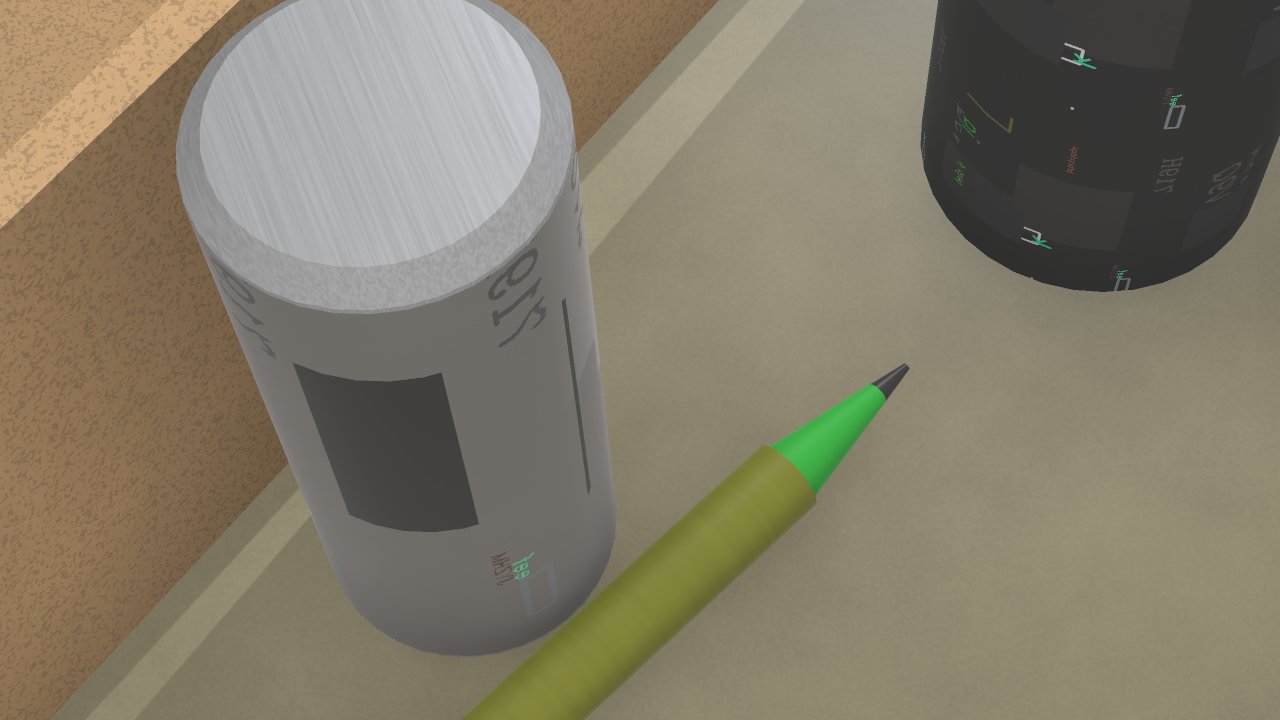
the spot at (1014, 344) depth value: 424 mm.
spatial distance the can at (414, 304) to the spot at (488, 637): 117 mm.
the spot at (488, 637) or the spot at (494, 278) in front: The spot at (494, 278).
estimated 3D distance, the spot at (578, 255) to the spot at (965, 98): 112 mm.
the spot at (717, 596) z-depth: 396 mm.
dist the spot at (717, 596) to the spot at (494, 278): 125 mm.
